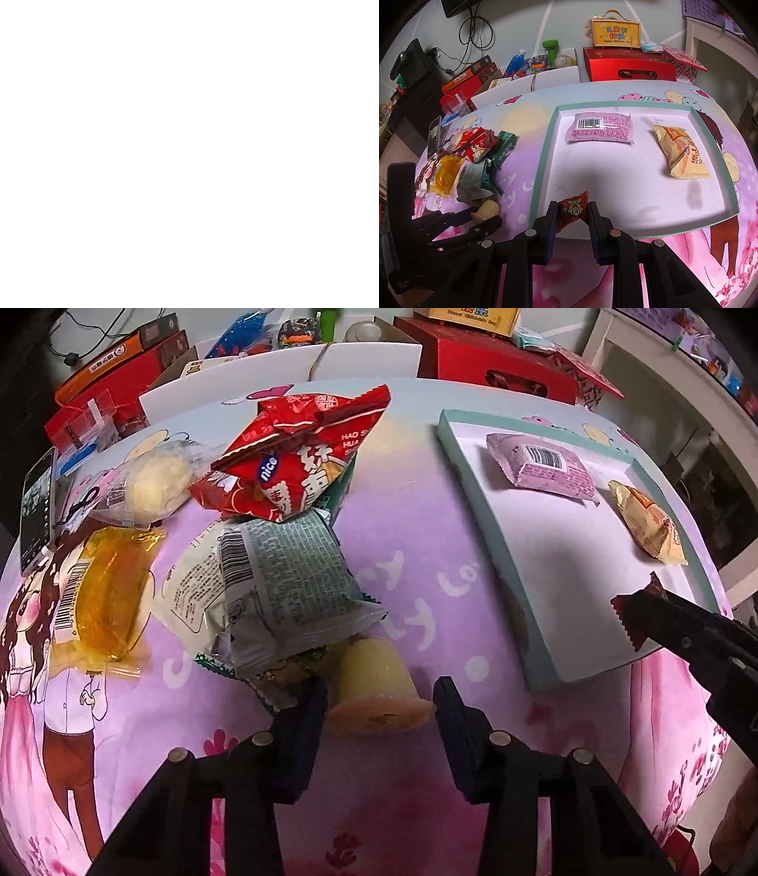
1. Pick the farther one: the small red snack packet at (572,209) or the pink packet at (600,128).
the pink packet
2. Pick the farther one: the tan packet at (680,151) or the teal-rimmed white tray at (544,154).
the teal-rimmed white tray
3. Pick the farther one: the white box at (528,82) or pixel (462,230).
the white box at (528,82)
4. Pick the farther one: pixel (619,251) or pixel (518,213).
pixel (518,213)
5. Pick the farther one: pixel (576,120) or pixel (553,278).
pixel (576,120)
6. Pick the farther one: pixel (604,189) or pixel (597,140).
pixel (597,140)
